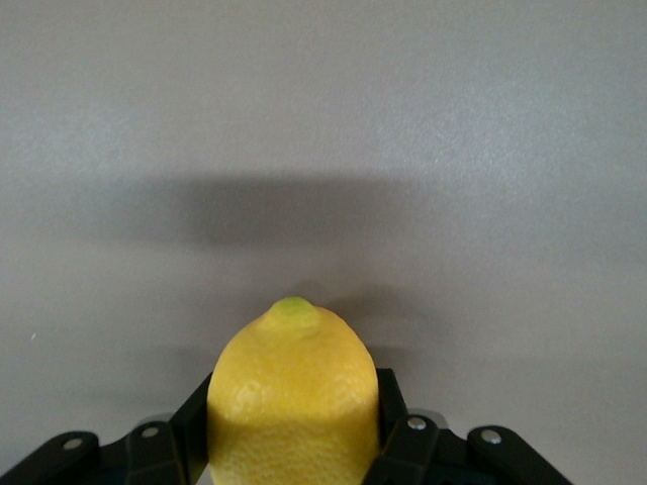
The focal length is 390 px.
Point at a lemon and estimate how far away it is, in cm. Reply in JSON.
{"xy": [293, 394], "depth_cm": 11.5}
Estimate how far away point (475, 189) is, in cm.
15.2
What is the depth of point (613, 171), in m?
0.145
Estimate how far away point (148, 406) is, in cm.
18.4
